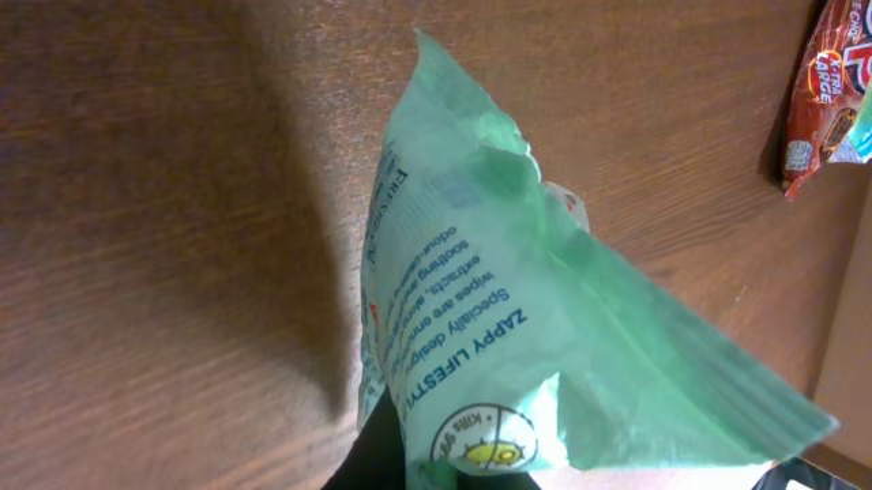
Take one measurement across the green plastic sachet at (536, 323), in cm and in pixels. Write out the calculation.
True size ≈ 4.8 cm
Edges: (406, 461), (608, 249)
Size in the image = sqrt((608 - 406)^2 + (461 - 249)^2) = 293 px
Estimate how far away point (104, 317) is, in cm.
10.8
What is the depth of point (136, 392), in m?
0.116
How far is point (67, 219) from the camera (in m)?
0.099
